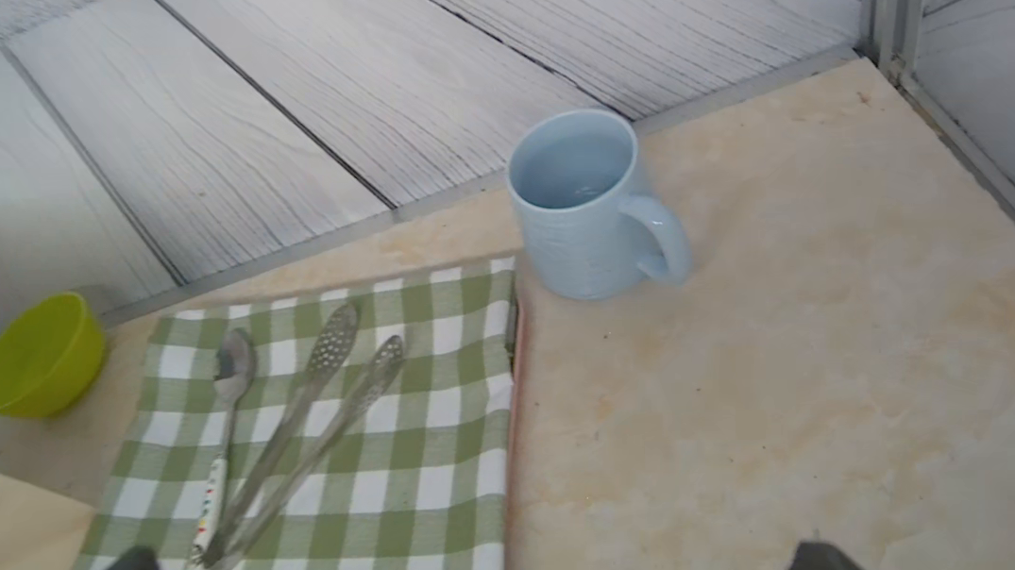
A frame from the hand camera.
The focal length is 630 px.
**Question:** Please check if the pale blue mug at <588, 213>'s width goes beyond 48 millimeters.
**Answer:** Yes.

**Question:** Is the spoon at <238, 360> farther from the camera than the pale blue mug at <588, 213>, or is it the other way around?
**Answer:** The spoon.

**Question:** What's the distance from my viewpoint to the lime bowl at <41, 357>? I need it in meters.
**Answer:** 0.564 meters.

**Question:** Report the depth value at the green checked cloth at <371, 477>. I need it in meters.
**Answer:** 0.397 meters.

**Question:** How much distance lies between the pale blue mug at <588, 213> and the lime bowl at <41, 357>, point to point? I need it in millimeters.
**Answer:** 510 millimeters.

